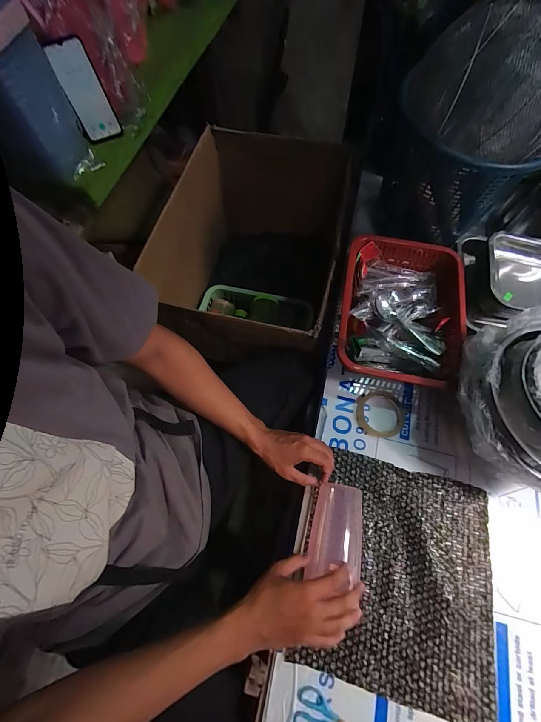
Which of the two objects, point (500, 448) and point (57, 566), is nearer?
point (57, 566)

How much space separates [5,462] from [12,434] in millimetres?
26

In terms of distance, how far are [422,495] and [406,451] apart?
0.273ft

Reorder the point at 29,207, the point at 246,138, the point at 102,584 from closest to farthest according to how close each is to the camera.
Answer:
the point at 29,207, the point at 102,584, the point at 246,138

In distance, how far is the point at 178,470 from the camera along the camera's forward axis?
0.471 metres

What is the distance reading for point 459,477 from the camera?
0.614 meters

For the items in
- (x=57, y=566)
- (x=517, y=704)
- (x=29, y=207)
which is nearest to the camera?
(x=29, y=207)

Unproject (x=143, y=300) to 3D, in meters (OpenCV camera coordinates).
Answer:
(-0.149, -0.071, 0.374)

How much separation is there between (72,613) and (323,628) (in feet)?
1.033

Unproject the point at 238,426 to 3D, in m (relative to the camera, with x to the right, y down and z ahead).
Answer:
(-0.053, 0.109, 0.532)

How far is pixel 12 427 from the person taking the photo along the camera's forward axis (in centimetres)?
27.1

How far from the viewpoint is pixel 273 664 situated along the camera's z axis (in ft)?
1.676

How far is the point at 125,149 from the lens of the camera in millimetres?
675

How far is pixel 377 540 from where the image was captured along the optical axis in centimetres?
57.7

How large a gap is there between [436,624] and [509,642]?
12.1 centimetres

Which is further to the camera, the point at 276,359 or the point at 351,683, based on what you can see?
the point at 276,359

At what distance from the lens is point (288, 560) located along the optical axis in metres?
0.471

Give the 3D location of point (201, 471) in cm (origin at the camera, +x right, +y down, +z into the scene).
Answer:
(-10.9, 17.5, 50.6)

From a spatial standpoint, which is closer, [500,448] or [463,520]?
[500,448]

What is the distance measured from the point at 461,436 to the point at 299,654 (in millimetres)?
476

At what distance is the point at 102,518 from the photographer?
0.339m

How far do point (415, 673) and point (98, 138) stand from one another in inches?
43.83

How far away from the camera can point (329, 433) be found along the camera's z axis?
0.645 m
